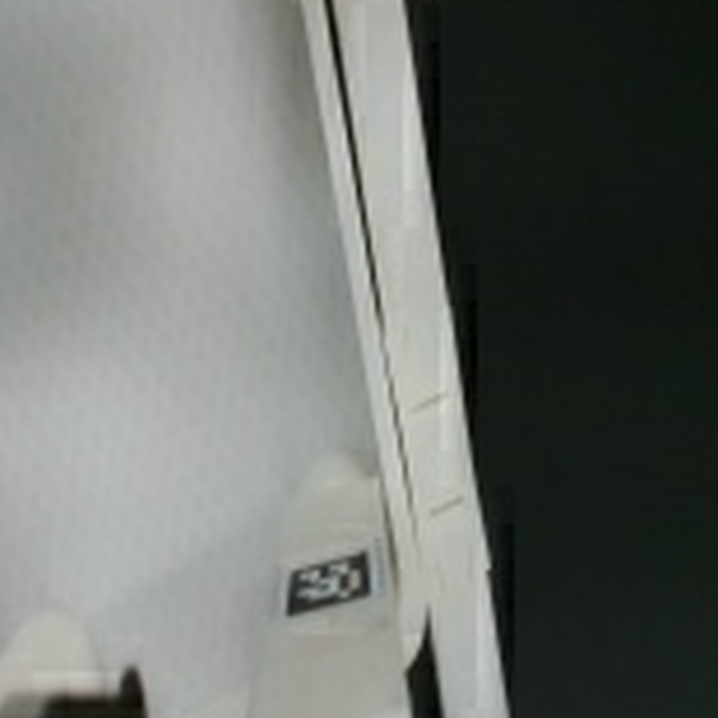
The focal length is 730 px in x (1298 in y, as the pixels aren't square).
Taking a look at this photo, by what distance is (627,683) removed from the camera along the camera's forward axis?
269 millimetres

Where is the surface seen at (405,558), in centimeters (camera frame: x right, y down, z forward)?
(1.5, 3.6, 23.6)

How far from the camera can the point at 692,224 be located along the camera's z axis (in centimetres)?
25.7

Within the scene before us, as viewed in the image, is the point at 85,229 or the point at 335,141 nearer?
the point at 335,141

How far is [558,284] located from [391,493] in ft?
0.249

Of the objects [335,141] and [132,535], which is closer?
[335,141]

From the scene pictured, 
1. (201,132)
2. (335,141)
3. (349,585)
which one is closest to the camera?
(349,585)

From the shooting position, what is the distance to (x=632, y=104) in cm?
25.3

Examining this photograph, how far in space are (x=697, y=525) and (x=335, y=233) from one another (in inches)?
5.79

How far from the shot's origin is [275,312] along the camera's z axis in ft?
0.829

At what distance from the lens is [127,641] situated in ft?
0.853

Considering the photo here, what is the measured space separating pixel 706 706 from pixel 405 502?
0.436ft

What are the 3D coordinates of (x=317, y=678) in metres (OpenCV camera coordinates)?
(-0.008, 0.036, 0.148)

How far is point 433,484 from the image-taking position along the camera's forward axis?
0.768 ft

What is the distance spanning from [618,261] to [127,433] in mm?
175

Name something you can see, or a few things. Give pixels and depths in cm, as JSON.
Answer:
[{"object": "tabletop", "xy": [118, 275], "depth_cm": 25.0}]

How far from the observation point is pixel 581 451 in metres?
0.262

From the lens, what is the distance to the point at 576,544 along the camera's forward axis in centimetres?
26.4
